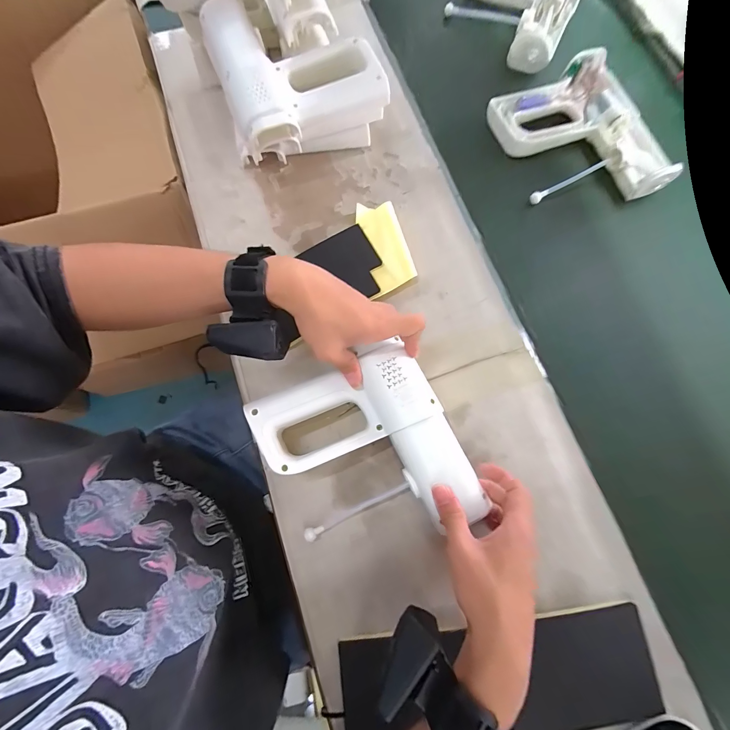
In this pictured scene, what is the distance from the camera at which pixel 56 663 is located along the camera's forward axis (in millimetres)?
187

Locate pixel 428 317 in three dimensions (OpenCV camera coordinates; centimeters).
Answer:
(7.8, -5.8, 41.9)

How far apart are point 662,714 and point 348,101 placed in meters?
0.719

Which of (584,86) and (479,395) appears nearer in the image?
(479,395)

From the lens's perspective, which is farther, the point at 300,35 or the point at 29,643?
the point at 300,35

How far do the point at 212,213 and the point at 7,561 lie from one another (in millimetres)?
426

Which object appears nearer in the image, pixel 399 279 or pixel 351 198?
pixel 399 279

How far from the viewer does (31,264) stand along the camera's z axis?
280mm

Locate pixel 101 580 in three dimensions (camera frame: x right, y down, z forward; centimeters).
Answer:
(-18.2, 14.9, 23.7)

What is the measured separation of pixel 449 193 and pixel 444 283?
13.2 centimetres

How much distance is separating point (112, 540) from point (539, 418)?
42.2 cm

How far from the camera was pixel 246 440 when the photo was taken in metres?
0.544

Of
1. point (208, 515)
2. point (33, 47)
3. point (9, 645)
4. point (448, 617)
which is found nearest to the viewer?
point (9, 645)

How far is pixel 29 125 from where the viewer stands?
0.706 meters

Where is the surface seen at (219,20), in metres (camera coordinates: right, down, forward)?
(-0.177, -0.420, 0.419)

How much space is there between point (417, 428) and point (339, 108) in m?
0.397

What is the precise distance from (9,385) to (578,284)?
670 mm

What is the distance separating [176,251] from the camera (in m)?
0.308

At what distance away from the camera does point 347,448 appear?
1.119 feet

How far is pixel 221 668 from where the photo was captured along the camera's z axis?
0.312 meters

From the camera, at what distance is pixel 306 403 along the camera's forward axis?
0.346 m

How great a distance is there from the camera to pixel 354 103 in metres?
0.422

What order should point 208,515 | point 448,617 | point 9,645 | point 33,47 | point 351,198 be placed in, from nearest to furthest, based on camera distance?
1. point 9,645
2. point 448,617
3. point 208,515
4. point 351,198
5. point 33,47
